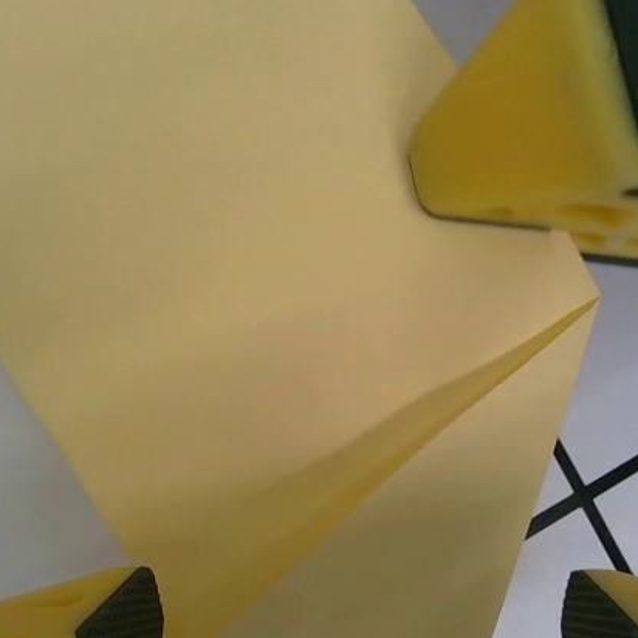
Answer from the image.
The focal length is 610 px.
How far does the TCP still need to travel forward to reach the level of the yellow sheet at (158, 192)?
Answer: I'd say 3.8 centimeters.
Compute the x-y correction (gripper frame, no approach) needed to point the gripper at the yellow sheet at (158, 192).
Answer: The gripper should go 3.5 centimeters to the left and 5.4 centimeters up.
